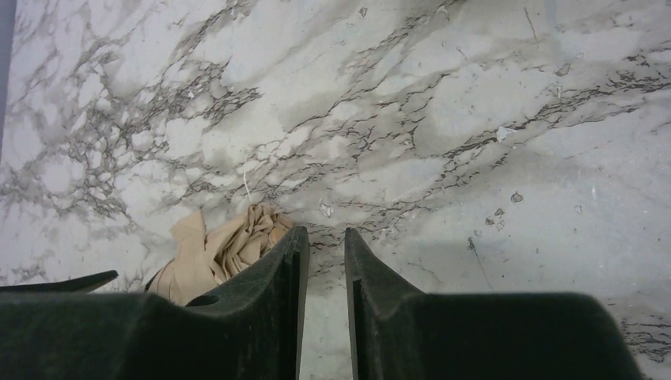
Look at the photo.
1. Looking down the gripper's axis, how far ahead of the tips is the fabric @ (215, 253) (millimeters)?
28mm
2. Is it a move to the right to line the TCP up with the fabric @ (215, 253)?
No
